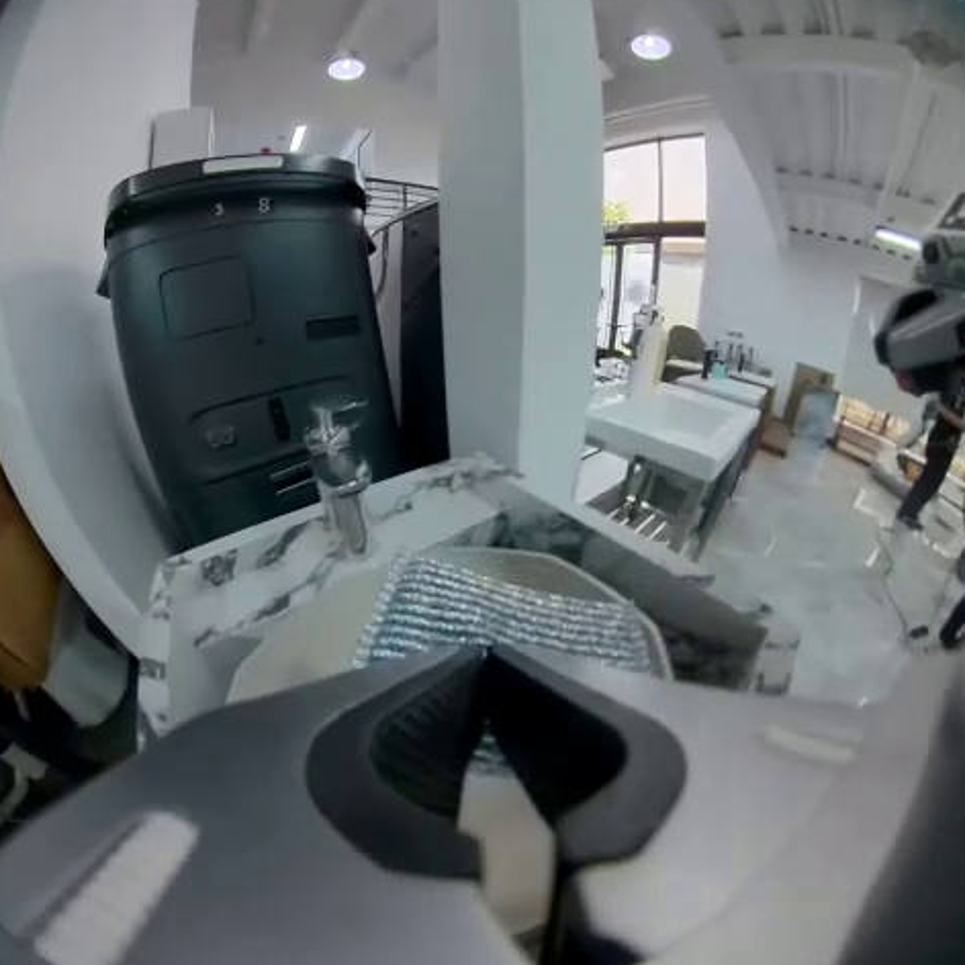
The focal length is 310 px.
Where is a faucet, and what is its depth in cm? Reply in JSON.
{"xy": [340, 469], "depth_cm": 27.4}
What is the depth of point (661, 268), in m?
3.817
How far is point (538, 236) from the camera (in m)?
0.375
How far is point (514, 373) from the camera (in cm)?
48.7
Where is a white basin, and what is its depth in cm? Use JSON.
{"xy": [677, 414], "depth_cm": 83.1}
